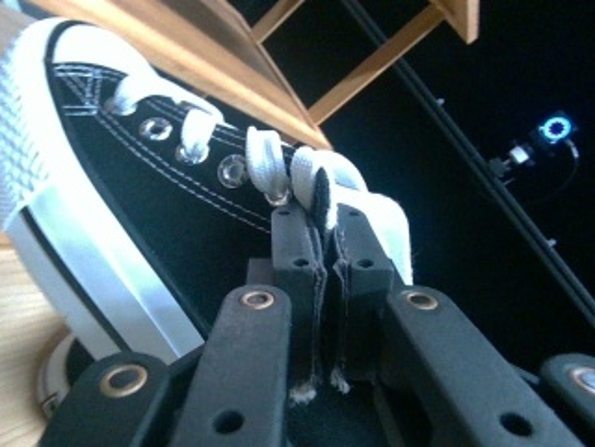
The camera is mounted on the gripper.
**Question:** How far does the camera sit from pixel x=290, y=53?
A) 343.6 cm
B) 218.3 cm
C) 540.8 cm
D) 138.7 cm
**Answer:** D)

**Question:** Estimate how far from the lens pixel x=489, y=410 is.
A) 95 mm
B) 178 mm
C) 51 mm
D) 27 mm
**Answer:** C)

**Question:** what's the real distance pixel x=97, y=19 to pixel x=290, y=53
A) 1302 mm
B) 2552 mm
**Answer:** A)

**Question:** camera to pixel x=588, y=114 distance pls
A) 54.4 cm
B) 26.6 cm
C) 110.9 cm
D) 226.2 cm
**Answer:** C)

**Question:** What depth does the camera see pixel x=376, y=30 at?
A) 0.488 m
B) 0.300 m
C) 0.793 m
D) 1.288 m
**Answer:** D)

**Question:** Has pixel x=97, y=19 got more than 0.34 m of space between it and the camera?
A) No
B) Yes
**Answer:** A)

